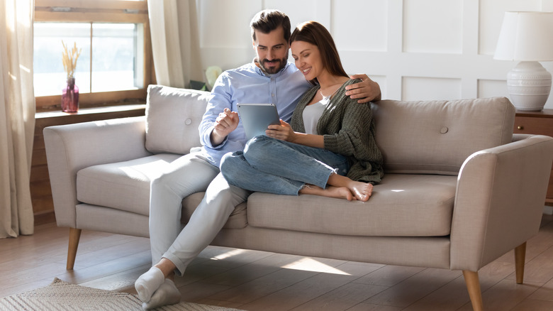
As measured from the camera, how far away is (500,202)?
7.68 feet

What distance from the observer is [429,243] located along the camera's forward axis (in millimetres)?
2361

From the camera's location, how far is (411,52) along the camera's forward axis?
4.18 m

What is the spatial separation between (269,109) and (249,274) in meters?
0.79

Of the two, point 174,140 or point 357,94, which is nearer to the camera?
point 357,94

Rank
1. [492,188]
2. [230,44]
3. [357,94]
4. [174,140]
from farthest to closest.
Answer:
[230,44] → [174,140] → [357,94] → [492,188]

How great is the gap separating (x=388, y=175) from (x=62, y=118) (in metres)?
2.02

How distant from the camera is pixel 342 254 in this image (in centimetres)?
251

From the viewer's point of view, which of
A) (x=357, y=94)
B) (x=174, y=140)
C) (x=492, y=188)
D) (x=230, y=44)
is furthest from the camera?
(x=230, y=44)

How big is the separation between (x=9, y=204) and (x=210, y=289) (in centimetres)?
143

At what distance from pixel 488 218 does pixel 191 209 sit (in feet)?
3.68

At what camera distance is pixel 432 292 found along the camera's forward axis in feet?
8.94

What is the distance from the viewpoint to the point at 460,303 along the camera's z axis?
2.60m

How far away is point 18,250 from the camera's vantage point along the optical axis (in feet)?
11.2

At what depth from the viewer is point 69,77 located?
4.06m

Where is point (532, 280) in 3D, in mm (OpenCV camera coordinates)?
(1042, 506, 2852)

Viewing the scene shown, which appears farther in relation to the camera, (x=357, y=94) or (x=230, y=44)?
(x=230, y=44)

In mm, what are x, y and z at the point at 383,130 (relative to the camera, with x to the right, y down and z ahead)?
(437, -103, 2871)

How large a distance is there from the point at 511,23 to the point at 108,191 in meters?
2.18

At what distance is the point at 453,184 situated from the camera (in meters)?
2.55

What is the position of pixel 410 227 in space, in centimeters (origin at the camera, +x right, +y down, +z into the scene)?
(45, 24, 236)

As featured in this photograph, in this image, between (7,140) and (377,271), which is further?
(7,140)

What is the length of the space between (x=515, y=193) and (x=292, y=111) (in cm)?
99
